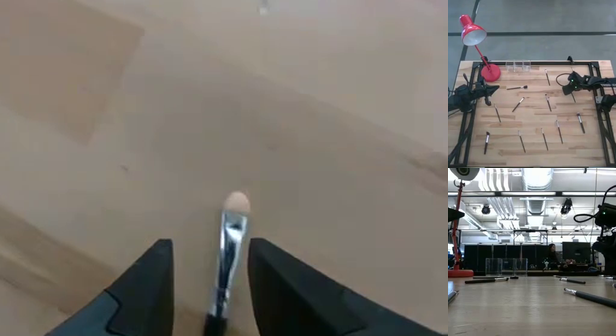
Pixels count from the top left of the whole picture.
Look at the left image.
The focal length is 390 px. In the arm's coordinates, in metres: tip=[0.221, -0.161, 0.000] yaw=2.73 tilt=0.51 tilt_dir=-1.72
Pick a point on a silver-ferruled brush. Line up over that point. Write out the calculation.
Silver-ferruled brush: pixel (222, 267)
Going straight down, the gripper lands at: (220, 256)
Gap right in the picture ≈ 0.001 m
Gap up in the picture ≈ -0.004 m
Picture right, in the arm's axes = (cos(yaw), sin(yaw)) = (cos(2.73), sin(2.73)) = (-0.916, 0.400)
Picture up, in the arm's axes = (-sin(yaw), cos(yaw)) = (-0.400, -0.916)
Move = gap right · picture right + gap up · picture up = 0.001 · (-0.916, 0.400) + (-0.004) · (-0.400, -0.916) = (0.001, 0.004) m
Target = tip + move = (0.221, -0.161) + (0.001, 0.004) = (0.222, -0.157) m
Distance to move = √(0.001² + 0.004²) = 0.004 m
Lined up already (within 0.02 m)? 0.004 < 0.02, so yes
